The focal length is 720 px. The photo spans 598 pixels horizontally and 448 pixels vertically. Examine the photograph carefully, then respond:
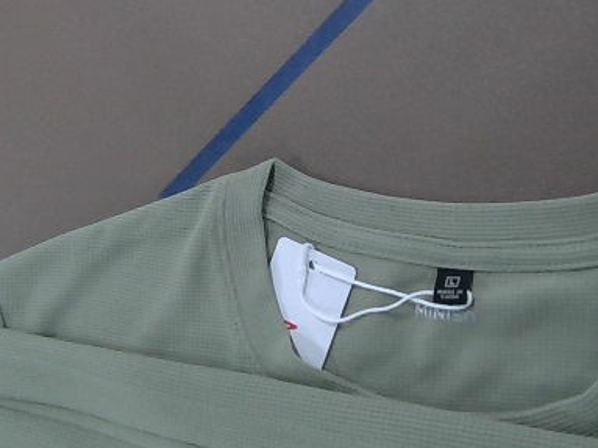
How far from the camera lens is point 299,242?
0.32 metres

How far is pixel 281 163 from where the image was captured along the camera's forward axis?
12.56 inches

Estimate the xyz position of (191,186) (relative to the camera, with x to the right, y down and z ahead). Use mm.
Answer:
(-50, -18, 342)

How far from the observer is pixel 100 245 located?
355 mm

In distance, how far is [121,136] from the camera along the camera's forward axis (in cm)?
36.1

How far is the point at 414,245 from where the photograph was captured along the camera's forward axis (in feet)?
0.96

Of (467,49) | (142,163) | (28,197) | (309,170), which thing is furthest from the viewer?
(28,197)

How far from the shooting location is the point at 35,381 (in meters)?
0.37

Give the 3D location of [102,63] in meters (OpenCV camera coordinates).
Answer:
(-0.100, -0.082, 0.369)

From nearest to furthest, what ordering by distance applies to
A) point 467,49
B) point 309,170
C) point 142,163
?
point 467,49, point 309,170, point 142,163

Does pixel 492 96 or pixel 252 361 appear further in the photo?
pixel 252 361

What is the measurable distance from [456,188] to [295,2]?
0.11m

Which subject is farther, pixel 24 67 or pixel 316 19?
pixel 24 67

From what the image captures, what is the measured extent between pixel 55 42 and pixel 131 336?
160 mm

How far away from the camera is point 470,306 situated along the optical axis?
0.924 feet

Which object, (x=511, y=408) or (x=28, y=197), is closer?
(x=511, y=408)

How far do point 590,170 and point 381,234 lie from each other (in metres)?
0.09

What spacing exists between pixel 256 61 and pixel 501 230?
13.6 centimetres

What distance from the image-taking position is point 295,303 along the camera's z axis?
314 mm

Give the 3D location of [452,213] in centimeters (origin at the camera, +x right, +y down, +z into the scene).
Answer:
(6.1, -0.4, 28.7)

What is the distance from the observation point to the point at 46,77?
0.39 metres

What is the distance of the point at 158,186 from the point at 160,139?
23mm

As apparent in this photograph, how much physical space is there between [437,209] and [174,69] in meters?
0.15
